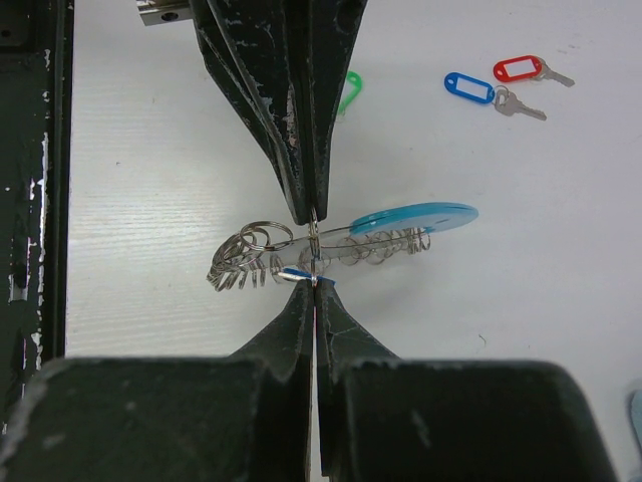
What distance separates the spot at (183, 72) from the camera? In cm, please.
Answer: 31cm
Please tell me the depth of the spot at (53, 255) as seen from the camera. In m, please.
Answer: 0.27m
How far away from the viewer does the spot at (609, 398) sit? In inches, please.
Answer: 13in
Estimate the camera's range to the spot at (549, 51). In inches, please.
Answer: 15in
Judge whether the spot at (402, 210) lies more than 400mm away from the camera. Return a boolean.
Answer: false
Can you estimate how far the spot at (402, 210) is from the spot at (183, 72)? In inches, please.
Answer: 10in
